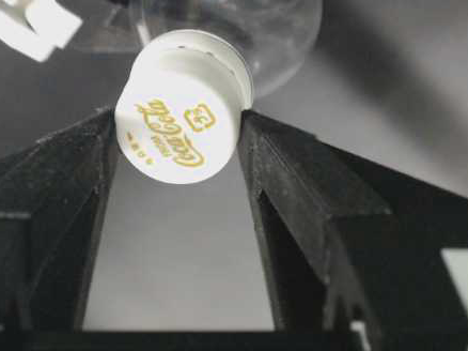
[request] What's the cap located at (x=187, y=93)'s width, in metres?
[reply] 0.027 m
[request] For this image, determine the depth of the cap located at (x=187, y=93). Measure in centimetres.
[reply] About 15.6 cm.
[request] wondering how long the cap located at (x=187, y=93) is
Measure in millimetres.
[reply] Best guess, 39 mm.
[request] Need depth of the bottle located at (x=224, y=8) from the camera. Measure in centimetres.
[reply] Looks like 22.2 cm.
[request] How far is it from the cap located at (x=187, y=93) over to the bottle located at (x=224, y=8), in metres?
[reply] ~0.073 m
